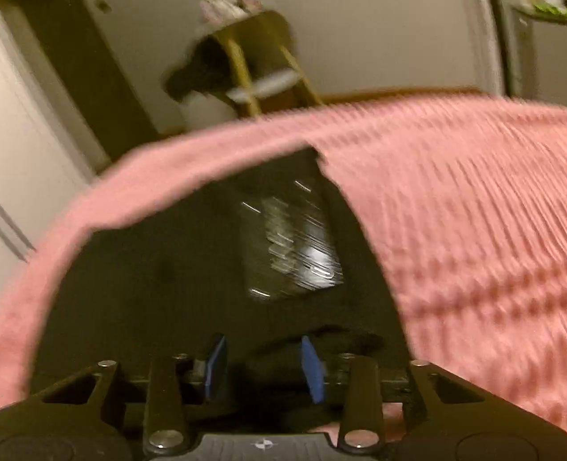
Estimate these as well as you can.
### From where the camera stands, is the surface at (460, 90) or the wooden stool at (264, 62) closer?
Pretty sure it's the surface at (460, 90).

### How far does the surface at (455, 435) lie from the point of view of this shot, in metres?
Roughly 0.050 m.

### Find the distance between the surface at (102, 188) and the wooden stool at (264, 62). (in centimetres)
approx 140.4 cm

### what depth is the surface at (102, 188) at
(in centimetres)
Its depth is about 67.3 cm.

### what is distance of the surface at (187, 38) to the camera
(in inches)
That's 71.4 in.

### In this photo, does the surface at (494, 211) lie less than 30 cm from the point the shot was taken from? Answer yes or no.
yes

